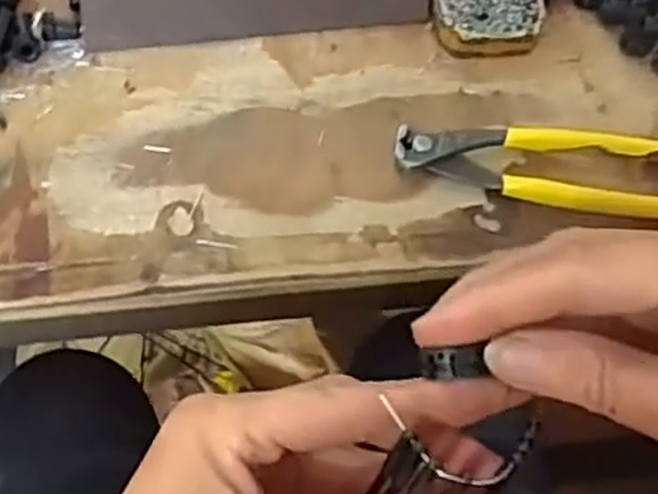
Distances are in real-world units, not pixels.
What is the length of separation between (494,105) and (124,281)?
237mm

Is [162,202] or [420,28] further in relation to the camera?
[420,28]

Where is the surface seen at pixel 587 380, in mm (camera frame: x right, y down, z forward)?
(68, 35, 234)

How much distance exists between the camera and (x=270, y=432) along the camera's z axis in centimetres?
24.4

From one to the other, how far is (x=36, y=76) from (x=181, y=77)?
0.091 metres

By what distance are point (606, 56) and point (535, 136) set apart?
0.080 m

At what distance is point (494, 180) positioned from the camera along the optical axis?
46.1 centimetres

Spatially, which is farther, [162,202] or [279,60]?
[279,60]

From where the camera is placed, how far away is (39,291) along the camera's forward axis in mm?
417

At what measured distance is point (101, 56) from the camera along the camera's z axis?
49.1 cm

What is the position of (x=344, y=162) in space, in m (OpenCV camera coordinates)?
(0.008, -0.048, 0.468)

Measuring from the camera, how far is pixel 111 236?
17.05 inches

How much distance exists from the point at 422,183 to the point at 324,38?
12.0 centimetres

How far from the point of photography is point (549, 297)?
23.0 cm

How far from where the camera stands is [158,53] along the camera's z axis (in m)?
0.495

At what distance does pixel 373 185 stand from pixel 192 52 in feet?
0.475

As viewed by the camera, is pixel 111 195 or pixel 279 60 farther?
pixel 279 60

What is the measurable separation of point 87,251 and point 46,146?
78 mm

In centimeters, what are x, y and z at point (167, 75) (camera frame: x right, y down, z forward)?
(-10.0, -10.6, 48.6)

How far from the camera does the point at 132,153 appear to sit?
0.460m

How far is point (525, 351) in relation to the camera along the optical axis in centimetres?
24.2
